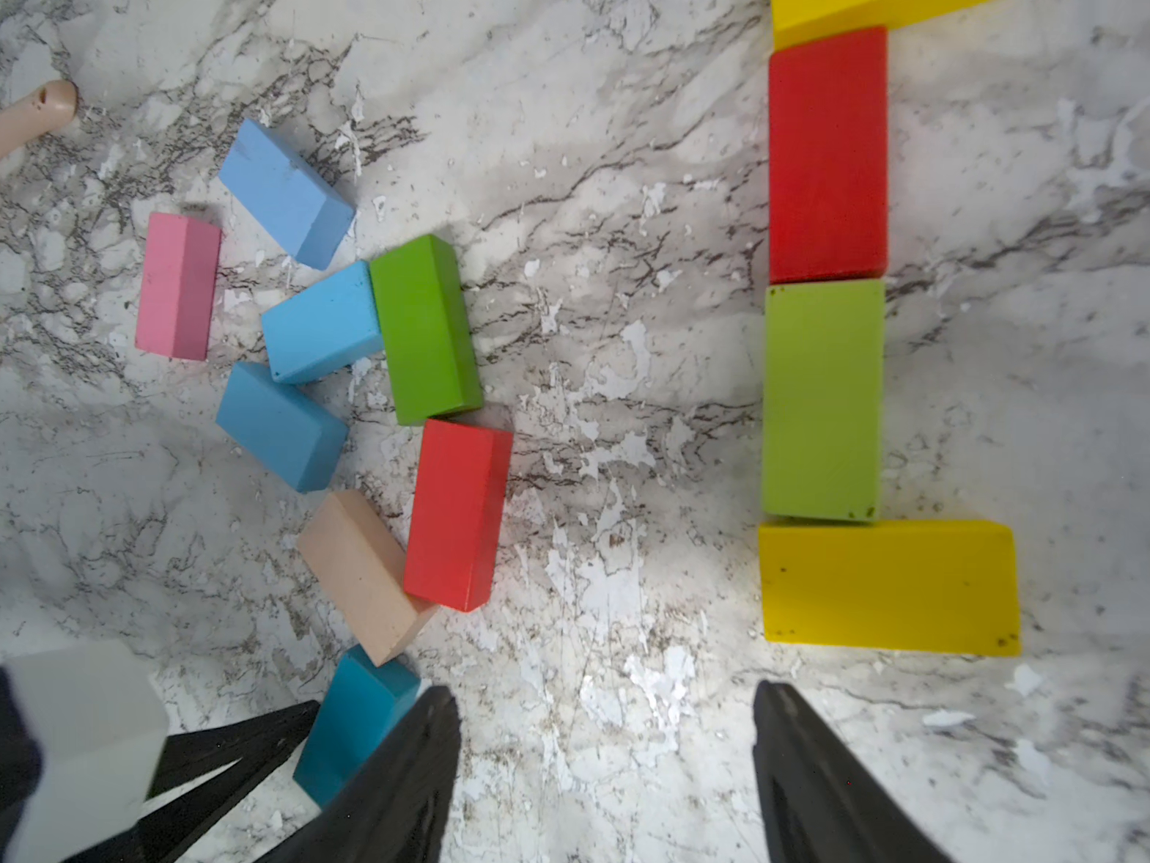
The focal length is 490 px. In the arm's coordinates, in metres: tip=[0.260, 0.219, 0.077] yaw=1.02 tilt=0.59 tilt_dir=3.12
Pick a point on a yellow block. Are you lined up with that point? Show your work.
Yellow block: at (885, 588)
Spot straight below the gripper: (668, 609)
Offset right in the image ≈ 0.061 m
Offset up in the image ≈ 0.015 m
Image right, in the arm's axes = (cos(yaw), sin(yaw)) = (cos(1.02), sin(1.02)) = (0.523, 0.852)
Image up, in the arm's axes = (-sin(yaw), cos(yaw)) = (-0.852, 0.523)
Move = offset right * image right + offset up * image up = 0.061 * (0.523, 0.852) + 0.015 * (-0.852, 0.523) = (0.019, 0.060) m
New position = tip + move = (0.260, 0.219) + (0.019, 0.060) = (0.279, 0.279) m
Length of the move = sqrt(0.019^2 + 0.060^2) = 0.063 m
Lined up (within 0.02 m)? 0.063 >= 0.02, so no
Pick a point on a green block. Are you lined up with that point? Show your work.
Green block: at (822, 399)
Spot straight below the gripper: (668, 609)
Offset right in the image ≈ 0.045 m
Offset up in the image ≈ 0.062 m
Image right, in the arm's axes = (cos(yaw), sin(yaw)) = (cos(1.02), sin(1.02)) = (0.523, 0.852)
Image up, in the arm's axes = (-sin(yaw), cos(yaw)) = (-0.852, 0.523)
Move = offset right * image right + offset up * image up = 0.045 * (0.523, 0.852) + 0.062 * (-0.852, 0.523) = (-0.029, 0.071) m
New position = tip + move = (0.260, 0.219) + (-0.029, 0.071) = (0.231, 0.290) m
Length of the move = sqrt((-0.029)^2 + 0.071^2) = 0.077 m
Lined up (within 0.02 m)? 0.077 >= 0.02, so no
